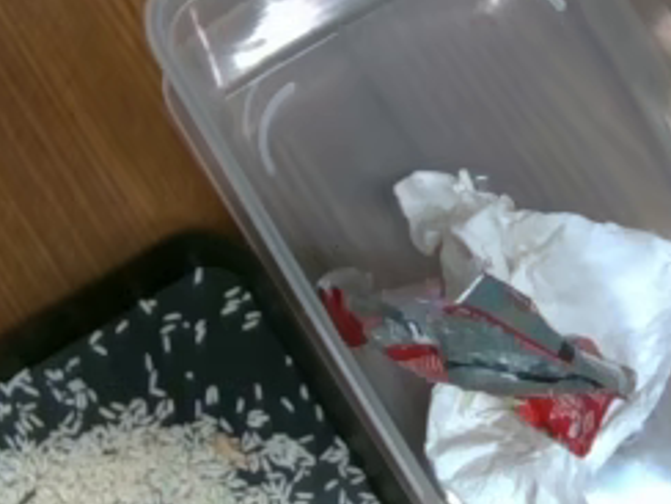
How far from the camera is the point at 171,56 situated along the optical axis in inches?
11.05

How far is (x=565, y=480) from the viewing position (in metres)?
0.333

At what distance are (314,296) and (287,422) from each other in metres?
0.107

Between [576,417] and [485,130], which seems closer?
[576,417]

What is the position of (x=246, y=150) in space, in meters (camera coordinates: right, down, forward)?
(-0.036, -0.041, 0.382)

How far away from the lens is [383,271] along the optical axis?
378mm

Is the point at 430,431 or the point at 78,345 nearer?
the point at 430,431

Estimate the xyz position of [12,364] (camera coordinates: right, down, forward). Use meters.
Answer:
(-0.126, 0.045, 0.364)

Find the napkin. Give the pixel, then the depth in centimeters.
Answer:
(628, 285), 35.0 centimeters

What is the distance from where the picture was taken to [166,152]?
384 mm

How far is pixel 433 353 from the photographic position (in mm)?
269

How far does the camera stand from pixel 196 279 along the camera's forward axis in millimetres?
372

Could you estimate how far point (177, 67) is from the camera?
0.281 metres

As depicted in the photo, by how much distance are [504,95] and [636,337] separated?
120 mm

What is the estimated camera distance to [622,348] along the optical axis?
34.9 cm

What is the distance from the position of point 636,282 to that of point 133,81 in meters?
0.222

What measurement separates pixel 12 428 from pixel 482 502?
188 millimetres
